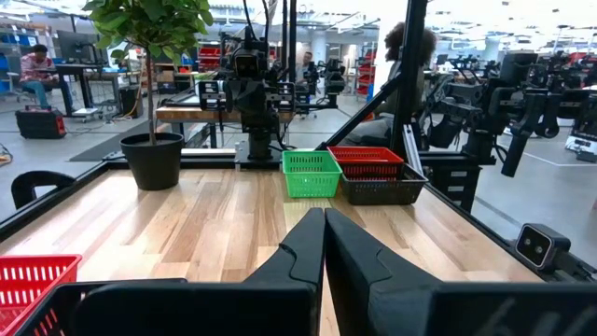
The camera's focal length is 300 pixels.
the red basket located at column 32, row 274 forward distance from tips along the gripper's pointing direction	17.1 centimeters
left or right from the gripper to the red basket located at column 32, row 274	left
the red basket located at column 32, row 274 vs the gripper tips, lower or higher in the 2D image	lower
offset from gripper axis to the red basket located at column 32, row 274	left by 30.4 centimeters, then down by 16.4 centimeters
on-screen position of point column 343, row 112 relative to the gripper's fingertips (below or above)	above
